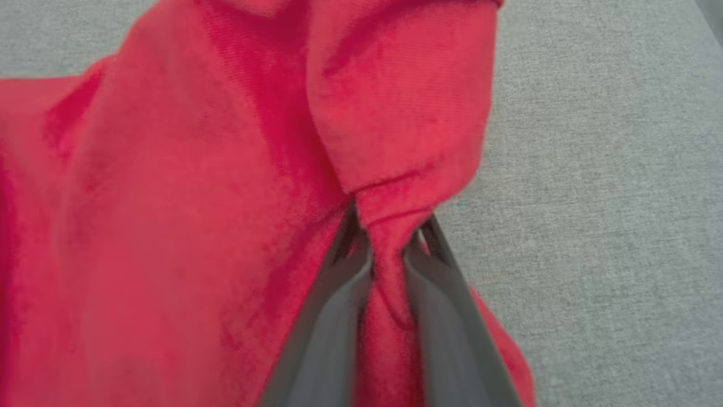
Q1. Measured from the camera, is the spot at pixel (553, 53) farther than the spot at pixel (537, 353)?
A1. Yep.

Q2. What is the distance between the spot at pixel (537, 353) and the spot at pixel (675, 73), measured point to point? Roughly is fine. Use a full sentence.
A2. The distance separating the spot at pixel (537, 353) and the spot at pixel (675, 73) is roughly 157 millimeters.

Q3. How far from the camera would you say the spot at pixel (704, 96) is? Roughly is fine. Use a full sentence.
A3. The z-distance from the camera to the spot at pixel (704, 96) is 184 millimeters.

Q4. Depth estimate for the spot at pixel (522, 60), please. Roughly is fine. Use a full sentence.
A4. The distance from the camera to the spot at pixel (522, 60) is 184 millimeters.

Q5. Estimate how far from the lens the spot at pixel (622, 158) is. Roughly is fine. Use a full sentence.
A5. The spot at pixel (622, 158) has a depth from the camera of 170 millimeters.

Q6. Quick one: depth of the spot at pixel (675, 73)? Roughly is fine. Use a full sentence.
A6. The distance between the camera and the spot at pixel (675, 73) comes out to 188 millimeters.

